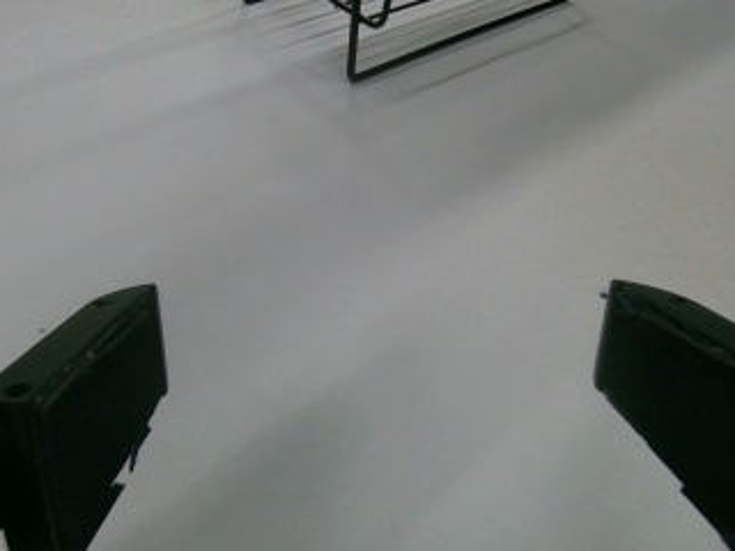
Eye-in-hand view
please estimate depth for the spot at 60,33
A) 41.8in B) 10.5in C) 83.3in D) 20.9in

B)

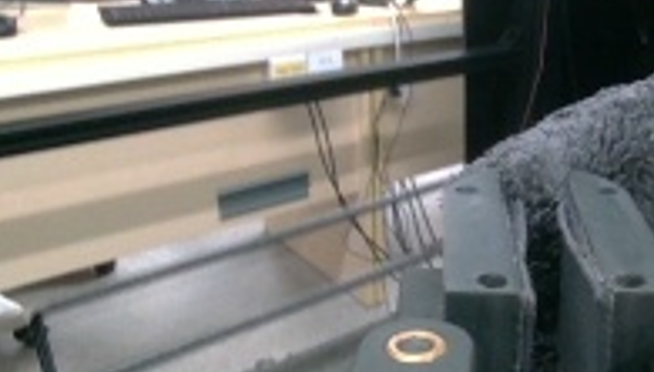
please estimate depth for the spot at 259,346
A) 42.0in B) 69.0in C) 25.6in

B)

